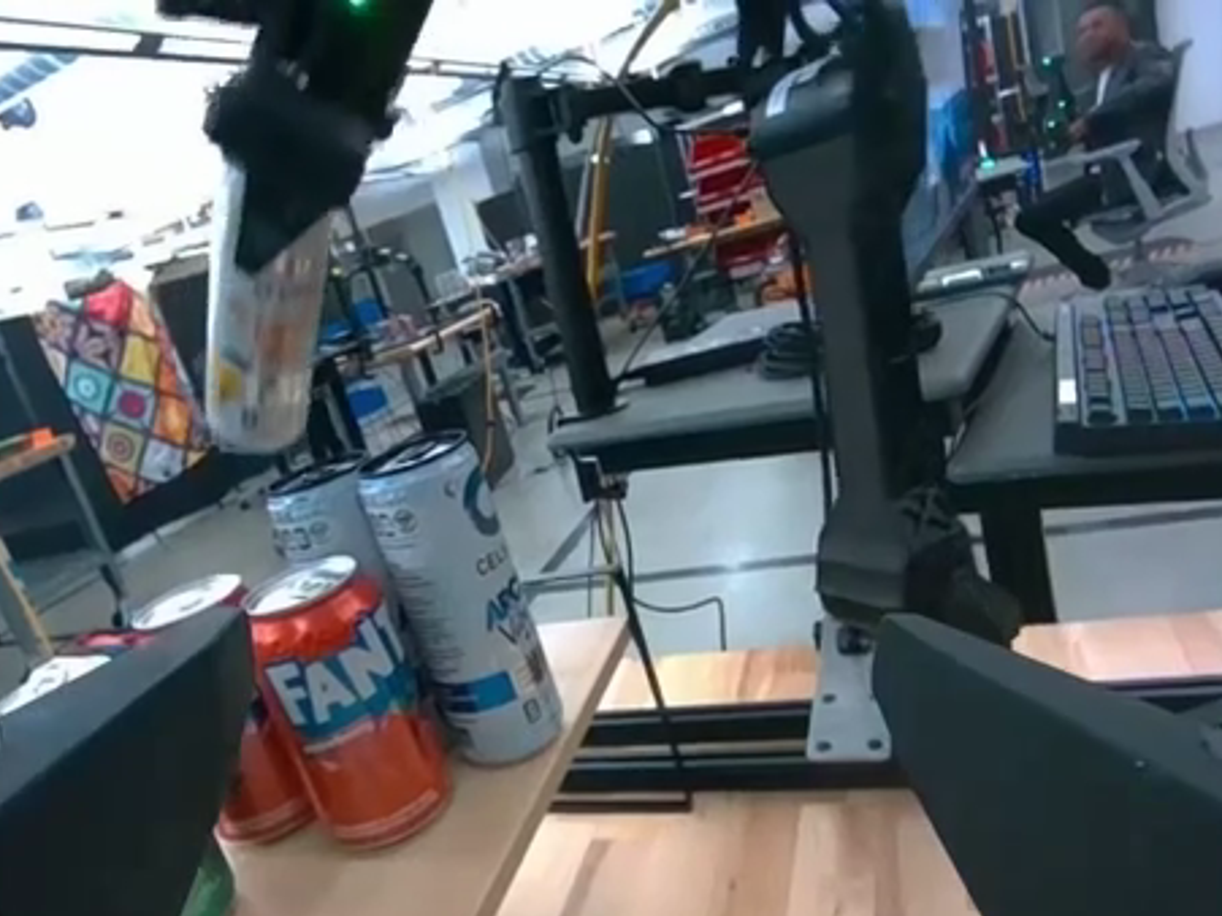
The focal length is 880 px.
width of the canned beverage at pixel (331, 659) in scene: 5.7 cm
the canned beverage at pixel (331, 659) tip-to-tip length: 12.8 cm
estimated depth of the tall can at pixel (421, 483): 38.8 cm
